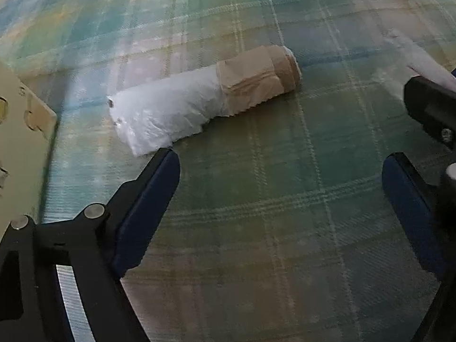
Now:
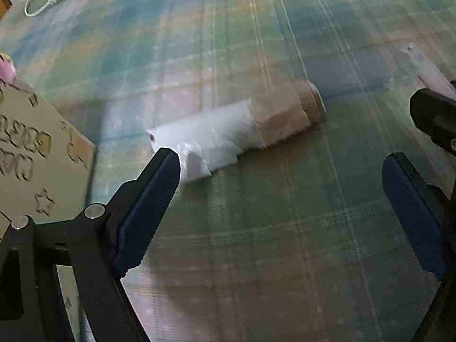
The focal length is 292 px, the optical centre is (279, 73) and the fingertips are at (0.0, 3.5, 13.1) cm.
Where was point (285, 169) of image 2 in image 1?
[254, 140]
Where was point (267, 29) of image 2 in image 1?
out of view
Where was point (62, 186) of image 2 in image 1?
[17, 157]
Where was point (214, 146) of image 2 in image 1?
[177, 114]
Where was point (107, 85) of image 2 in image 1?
[74, 52]
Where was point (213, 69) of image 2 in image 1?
[183, 34]
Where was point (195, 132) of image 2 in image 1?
[158, 98]
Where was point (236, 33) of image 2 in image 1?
out of view
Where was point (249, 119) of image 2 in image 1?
[215, 84]
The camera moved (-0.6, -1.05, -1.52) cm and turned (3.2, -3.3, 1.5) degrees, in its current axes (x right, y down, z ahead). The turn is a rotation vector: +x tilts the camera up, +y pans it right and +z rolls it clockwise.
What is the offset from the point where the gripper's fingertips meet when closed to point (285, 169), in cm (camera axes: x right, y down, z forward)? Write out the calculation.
Match in image 1: (254, 140)
Lens distortion: too large to triangulate
Depth ≈ 14.7 cm
Right of the camera ≈ 0.3 cm
Down from the camera ≈ 5.0 cm
From the fingertips = (right, down, depth) − fingertips = (0.3, 5.0, 14.7) − (0.0, 3.5, 13.1) = (0.3, 1.5, 1.6) cm
Would the fingertips close on that exact spot? no
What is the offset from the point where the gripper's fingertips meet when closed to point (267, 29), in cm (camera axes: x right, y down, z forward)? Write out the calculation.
Match in image 1: out of view, so can't triangulate
Depth ≈ 22.2 cm
Right of the camera = (x − centre x) × depth / focal length = (267 − 279) × 22.2 / 292 = -0.9 cm
Down from the camera = (y − centre y) × depth / focal length = (29 − 73) × 22.2 / 292 = -3.3 cm
From the fingertips = (right, down, depth) − fingertips = (-0.9, -3.3, 22.2) − (0.0, 3.5, 13.1) = (-0.9, -6.8, 9.1) cm
Would the fingertips close on that exact spot? no
